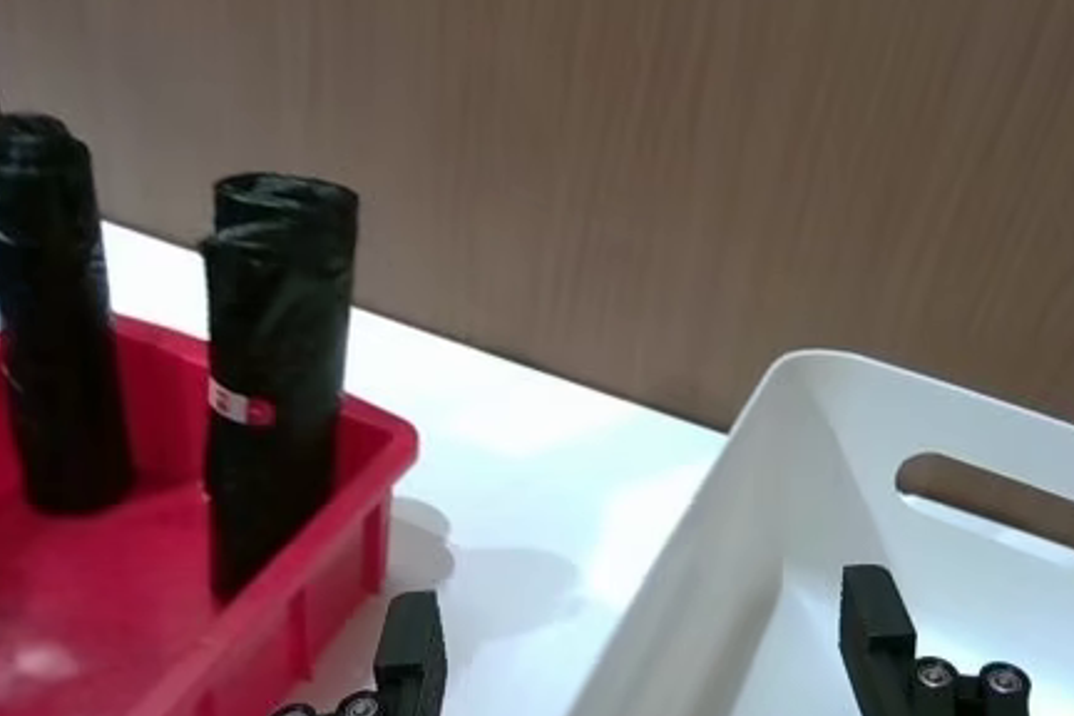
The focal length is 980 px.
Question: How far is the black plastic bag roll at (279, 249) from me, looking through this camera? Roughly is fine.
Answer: 310 millimetres.

